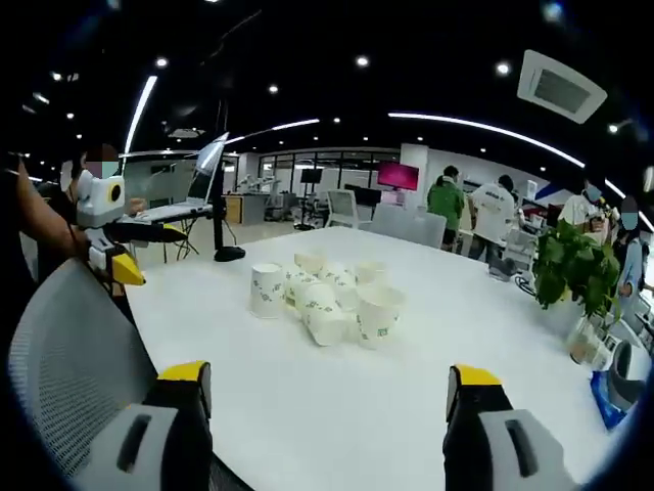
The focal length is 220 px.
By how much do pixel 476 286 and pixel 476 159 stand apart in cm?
533.2

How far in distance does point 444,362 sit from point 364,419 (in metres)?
0.169

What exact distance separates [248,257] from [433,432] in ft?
2.114

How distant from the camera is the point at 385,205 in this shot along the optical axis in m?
1.266

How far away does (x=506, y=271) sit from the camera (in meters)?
0.675

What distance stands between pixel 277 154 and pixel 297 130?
36.49 inches

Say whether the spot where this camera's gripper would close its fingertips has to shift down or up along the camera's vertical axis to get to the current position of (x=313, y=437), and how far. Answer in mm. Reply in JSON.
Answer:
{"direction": "down", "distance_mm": 120}

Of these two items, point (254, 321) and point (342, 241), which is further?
point (342, 241)

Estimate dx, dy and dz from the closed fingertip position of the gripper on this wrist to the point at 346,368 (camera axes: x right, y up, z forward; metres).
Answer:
(0.015, -0.089, 0.139)

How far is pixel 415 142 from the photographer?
171.85 inches

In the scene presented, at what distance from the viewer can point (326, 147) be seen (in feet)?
17.260

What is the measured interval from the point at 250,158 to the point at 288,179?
132.0cm

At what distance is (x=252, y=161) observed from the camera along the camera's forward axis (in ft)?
17.709

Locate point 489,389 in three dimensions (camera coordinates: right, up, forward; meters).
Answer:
(0.070, -0.054, 0.060)

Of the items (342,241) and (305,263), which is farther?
(342,241)

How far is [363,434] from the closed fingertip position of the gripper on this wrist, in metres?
0.133

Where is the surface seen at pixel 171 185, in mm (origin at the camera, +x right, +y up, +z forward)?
(-4416, 2165, 4614)

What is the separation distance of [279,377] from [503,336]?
0.457 meters

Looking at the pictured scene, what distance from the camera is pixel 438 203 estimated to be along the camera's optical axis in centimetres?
216.5

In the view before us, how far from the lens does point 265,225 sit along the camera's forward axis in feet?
16.356

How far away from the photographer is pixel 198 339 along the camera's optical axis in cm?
27.4

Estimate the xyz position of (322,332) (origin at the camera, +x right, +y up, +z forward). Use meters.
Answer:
(-0.007, -0.100, 0.292)

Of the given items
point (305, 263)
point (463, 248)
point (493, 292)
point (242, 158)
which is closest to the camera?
point (305, 263)

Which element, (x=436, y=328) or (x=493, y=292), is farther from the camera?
(x=493, y=292)

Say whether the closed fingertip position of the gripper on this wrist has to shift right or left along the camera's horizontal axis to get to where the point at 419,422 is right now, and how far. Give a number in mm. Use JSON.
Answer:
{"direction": "right", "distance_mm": 94}

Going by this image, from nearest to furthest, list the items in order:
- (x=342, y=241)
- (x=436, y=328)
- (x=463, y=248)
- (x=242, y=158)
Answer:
(x=436, y=328) < (x=342, y=241) < (x=463, y=248) < (x=242, y=158)

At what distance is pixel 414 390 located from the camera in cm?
22.9
